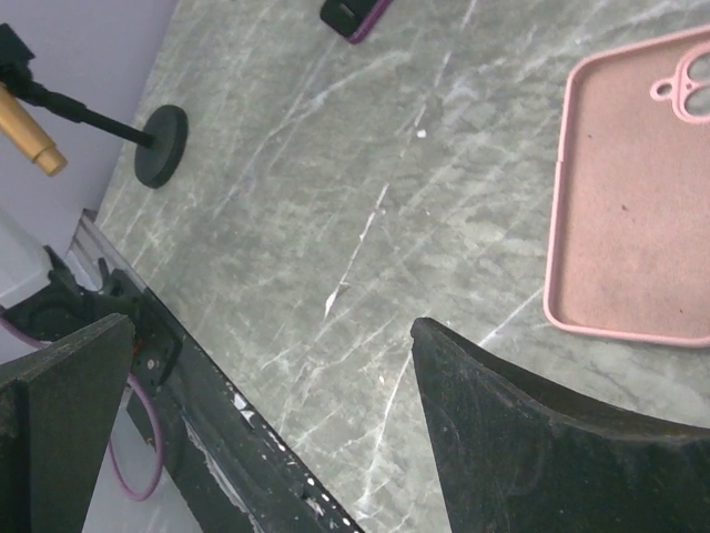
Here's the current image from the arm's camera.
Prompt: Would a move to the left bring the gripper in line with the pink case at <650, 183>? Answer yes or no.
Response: No

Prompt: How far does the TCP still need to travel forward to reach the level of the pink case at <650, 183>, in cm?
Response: 10.2

